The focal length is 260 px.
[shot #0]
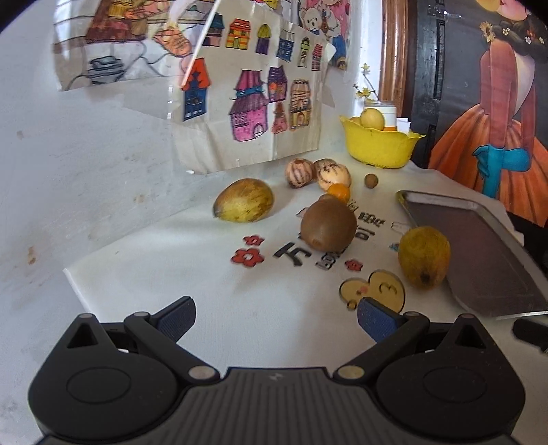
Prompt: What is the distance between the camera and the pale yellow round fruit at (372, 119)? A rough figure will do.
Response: 47 centimeters.

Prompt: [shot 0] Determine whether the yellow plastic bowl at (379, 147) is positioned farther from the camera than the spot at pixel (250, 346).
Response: Yes.

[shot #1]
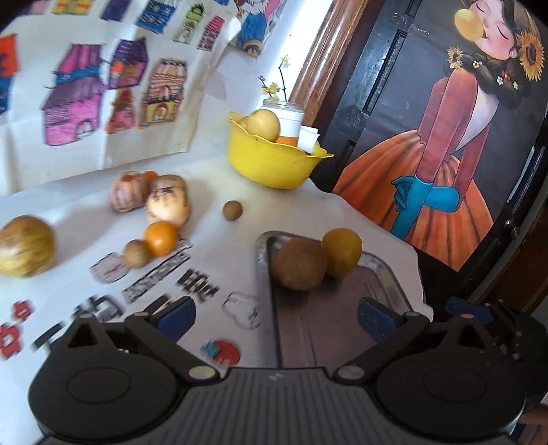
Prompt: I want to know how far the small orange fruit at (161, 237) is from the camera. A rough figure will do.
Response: 22 centimeters.

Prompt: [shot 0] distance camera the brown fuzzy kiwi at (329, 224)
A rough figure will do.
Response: 24 centimeters.

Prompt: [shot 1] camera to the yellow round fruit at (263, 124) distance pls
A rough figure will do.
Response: 37 centimeters.

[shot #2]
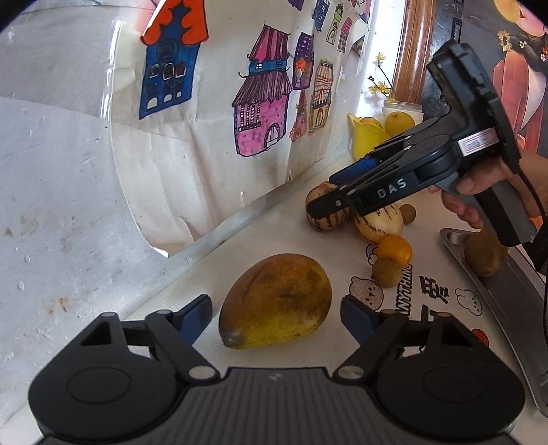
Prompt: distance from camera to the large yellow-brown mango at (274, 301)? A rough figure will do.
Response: 12 centimeters.

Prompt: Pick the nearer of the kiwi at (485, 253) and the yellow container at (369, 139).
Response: The kiwi.

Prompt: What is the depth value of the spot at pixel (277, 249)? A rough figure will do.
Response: 23 centimeters.

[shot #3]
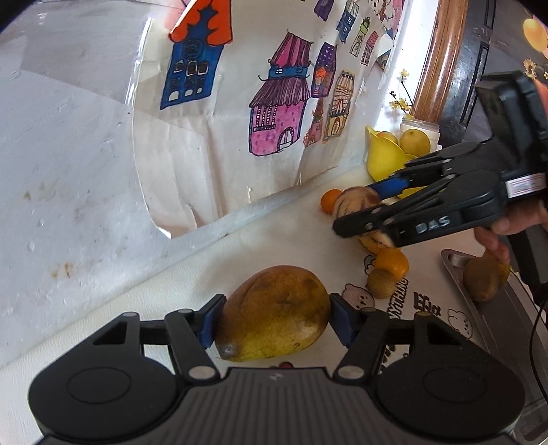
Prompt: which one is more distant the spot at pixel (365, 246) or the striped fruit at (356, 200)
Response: The spot at pixel (365, 246).

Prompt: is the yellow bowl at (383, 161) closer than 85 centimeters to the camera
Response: Yes.

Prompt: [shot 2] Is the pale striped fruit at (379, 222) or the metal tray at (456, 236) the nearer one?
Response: The pale striped fruit.

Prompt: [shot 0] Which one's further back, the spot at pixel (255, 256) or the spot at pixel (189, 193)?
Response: The spot at pixel (189, 193).

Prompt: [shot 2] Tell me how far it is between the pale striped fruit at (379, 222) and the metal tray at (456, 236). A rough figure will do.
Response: 17 centimeters.

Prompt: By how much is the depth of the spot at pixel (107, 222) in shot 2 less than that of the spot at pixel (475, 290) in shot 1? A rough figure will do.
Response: 68 centimeters.

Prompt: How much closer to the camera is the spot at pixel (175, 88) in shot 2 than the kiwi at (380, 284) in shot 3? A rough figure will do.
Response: 9 centimeters.

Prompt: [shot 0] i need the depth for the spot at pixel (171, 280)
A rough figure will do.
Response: 21 centimeters.

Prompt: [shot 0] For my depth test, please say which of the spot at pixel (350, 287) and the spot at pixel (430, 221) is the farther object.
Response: The spot at pixel (430, 221).

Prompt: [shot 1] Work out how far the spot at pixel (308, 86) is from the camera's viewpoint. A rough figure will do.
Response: 49 centimeters.

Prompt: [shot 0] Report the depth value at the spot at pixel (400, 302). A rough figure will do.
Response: 20 centimeters.

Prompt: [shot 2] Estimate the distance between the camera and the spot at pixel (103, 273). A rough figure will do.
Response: 12 centimeters.

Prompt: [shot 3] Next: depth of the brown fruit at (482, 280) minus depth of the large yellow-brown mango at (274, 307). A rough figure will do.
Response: 11 centimeters.

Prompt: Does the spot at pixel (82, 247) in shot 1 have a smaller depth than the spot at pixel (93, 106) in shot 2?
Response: No.

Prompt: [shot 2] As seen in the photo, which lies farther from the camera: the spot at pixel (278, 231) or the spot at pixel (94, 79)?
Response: The spot at pixel (278, 231).

